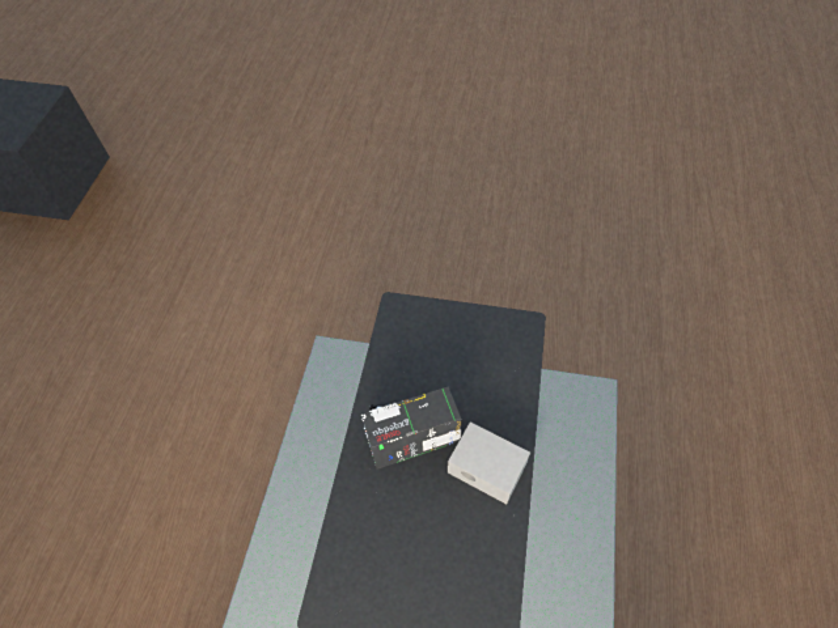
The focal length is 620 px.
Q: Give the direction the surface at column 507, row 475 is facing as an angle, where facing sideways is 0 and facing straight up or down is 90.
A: approx. 90°
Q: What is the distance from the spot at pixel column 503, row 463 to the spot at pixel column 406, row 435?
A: approx. 6 inches
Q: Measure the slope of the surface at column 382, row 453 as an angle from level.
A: approx. 90°
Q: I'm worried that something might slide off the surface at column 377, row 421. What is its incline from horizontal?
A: approx. 0°
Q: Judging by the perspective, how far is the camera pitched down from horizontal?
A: approx. 57°
